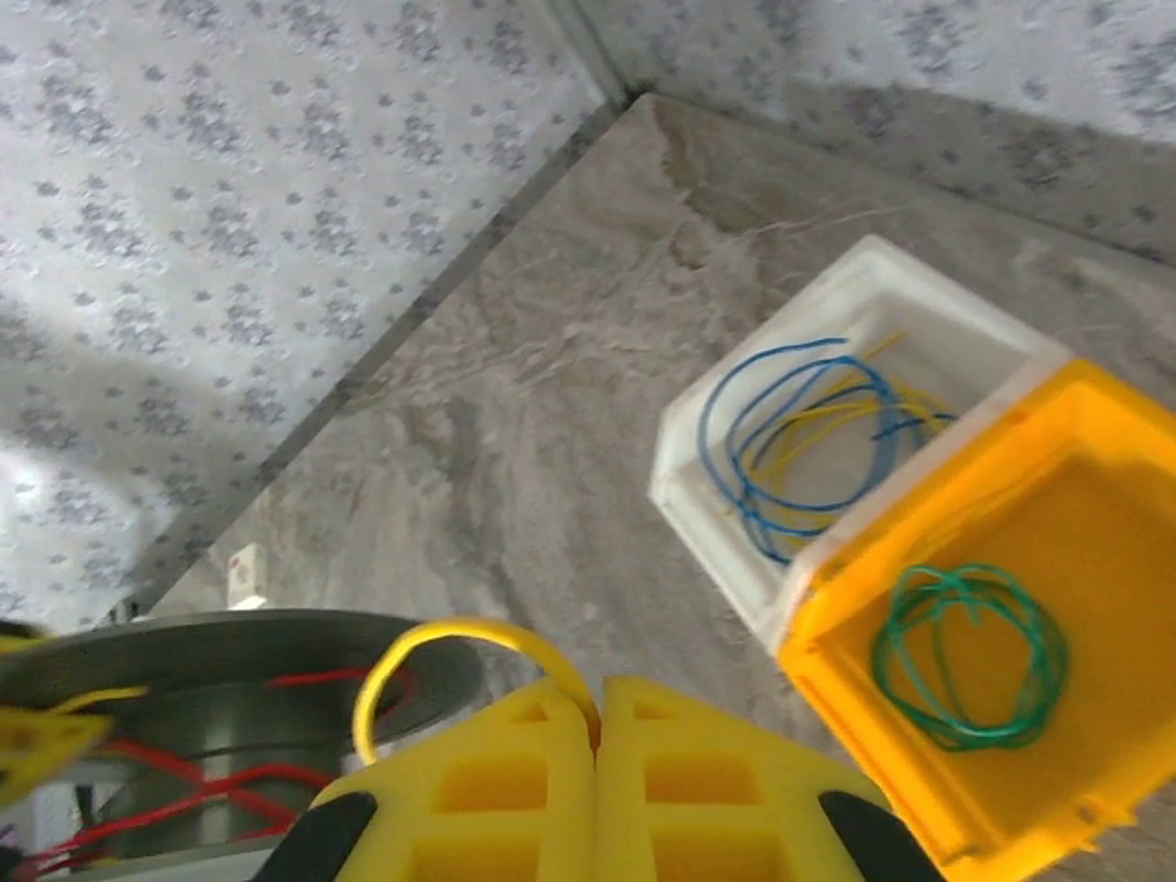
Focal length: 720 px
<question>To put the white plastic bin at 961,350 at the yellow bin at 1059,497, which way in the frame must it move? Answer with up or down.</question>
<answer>Down.</answer>
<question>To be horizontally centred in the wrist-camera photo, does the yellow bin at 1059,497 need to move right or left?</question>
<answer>Left.</answer>
